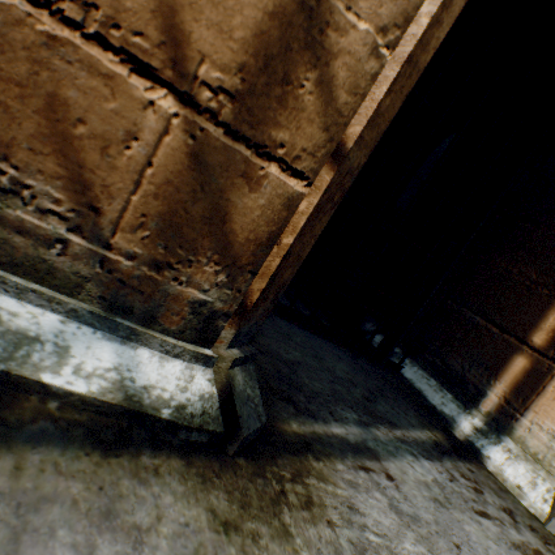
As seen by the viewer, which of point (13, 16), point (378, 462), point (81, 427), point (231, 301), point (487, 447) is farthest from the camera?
point (487, 447)

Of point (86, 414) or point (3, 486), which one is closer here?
point (3, 486)

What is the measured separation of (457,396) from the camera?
2.42 metres

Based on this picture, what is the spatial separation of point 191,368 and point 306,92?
638 millimetres

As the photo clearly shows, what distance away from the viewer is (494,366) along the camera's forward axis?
7.66 feet

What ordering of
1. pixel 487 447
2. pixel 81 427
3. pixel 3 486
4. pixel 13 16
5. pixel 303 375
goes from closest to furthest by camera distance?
pixel 3 486, pixel 13 16, pixel 81 427, pixel 303 375, pixel 487 447

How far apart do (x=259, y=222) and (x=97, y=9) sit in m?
0.45

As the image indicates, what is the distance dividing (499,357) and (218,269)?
2042mm

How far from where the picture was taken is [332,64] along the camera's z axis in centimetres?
84

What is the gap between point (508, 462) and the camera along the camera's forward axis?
6.52ft

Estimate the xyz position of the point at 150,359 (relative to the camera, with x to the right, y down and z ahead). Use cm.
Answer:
(-27, 18, 90)

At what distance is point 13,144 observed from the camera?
2.39 feet

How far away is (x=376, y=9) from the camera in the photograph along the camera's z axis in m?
0.83

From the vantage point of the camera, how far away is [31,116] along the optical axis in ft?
2.37

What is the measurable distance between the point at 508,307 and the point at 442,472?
122cm

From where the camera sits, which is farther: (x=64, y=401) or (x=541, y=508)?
(x=541, y=508)

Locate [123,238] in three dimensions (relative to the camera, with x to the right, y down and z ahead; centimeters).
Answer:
(-30, -8, 83)

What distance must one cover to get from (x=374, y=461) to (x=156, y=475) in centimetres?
84

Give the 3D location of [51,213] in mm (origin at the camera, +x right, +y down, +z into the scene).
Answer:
(-415, -116, 780)

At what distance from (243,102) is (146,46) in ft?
0.61

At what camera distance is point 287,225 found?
3.09 feet

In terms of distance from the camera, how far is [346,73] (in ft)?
2.80

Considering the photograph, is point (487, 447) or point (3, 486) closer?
point (3, 486)
